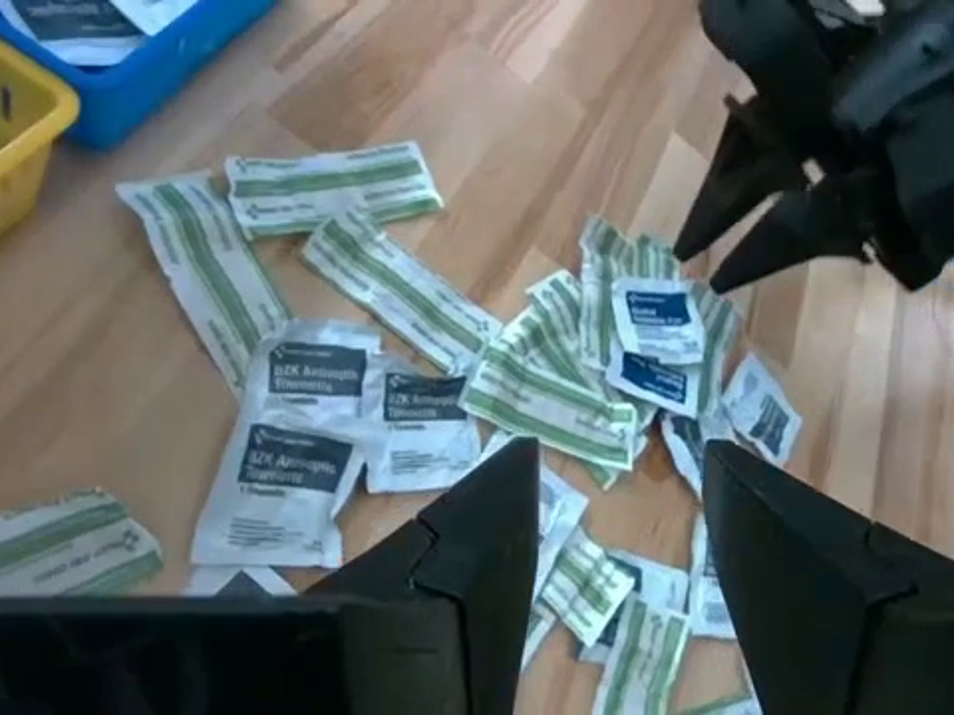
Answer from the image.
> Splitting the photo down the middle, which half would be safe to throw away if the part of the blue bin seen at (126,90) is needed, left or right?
right
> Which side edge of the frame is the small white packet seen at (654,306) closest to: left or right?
right
